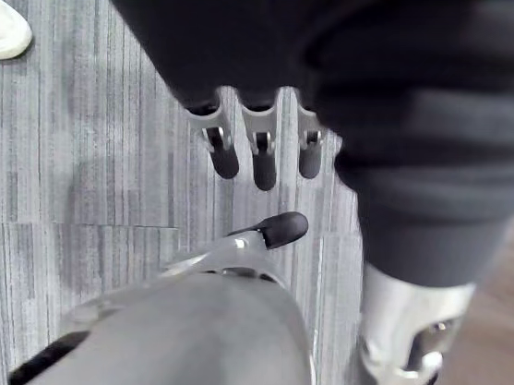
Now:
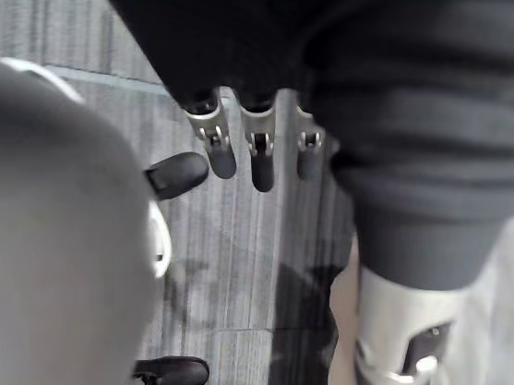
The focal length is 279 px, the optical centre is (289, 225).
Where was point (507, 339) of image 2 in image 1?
out of view
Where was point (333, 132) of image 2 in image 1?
on the gripper
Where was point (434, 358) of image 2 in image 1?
on the gripper
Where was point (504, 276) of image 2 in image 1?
out of view
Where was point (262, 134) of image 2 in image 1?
on the gripper
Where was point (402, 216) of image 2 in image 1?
on the gripper
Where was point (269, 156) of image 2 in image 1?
on the gripper
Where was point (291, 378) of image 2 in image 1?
hidden
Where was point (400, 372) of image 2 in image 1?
on the gripper
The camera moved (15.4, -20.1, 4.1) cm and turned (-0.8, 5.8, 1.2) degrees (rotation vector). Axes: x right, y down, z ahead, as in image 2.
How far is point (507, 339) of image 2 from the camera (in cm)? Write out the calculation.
Match in image 1: out of view, so can't triangulate
Depth: about 21.2 cm
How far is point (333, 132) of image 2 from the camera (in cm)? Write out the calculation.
Match in image 1: it moves with the camera, so can't triangulate
Depth: about 6.4 cm
